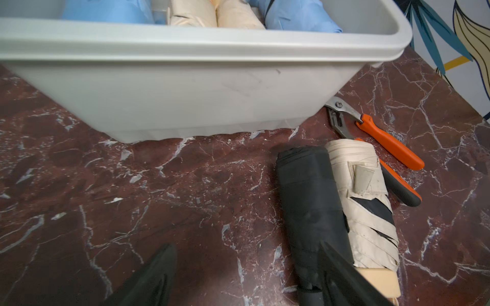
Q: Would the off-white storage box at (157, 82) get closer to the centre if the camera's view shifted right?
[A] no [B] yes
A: A
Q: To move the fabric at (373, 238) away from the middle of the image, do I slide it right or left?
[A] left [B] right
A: B
